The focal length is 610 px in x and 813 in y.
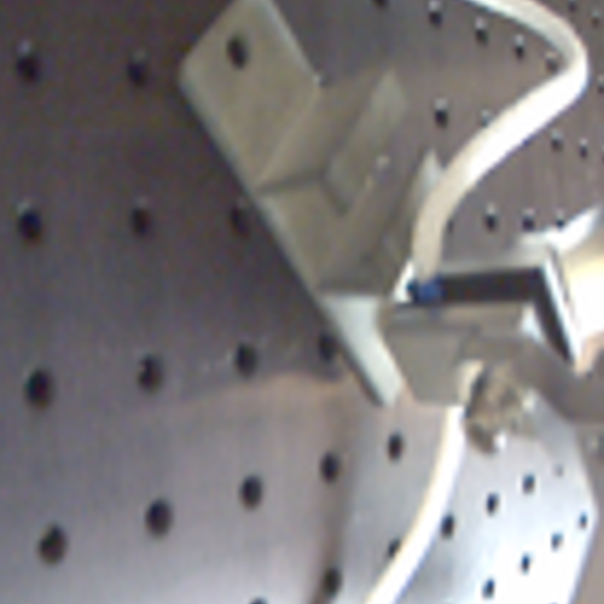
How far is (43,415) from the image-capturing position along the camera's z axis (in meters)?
0.113

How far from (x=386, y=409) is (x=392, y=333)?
0.039m

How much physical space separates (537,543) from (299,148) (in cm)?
16.2

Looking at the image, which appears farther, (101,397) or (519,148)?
(519,148)

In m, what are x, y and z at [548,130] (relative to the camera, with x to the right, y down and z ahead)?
(0.097, -0.051, 0.223)

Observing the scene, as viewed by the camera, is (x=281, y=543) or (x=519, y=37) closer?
(x=281, y=543)

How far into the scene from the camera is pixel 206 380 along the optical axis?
135mm

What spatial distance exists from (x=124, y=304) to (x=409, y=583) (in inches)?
4.31

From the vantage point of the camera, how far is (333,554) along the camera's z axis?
15.9 centimetres

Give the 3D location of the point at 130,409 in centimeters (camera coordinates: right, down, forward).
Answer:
(-3.6, 1.7, 12.5)

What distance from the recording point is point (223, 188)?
0.138 meters

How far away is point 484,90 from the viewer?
7.76 inches

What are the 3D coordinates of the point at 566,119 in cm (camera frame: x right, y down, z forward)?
(10.9, -5.7, 23.2)

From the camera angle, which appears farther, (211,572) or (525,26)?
(525,26)

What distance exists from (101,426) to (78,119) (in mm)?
48

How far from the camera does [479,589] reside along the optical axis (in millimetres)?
201

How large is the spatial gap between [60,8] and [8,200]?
0.105 feet

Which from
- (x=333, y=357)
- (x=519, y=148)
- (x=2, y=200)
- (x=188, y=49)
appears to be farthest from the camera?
(x=519, y=148)

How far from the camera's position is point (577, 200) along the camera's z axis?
0.780ft

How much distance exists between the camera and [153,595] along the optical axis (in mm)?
128

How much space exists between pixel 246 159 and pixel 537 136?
13.2cm

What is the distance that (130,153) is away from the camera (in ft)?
0.406

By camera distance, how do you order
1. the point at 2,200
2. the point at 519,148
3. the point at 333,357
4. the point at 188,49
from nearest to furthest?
the point at 2,200 < the point at 188,49 < the point at 333,357 < the point at 519,148
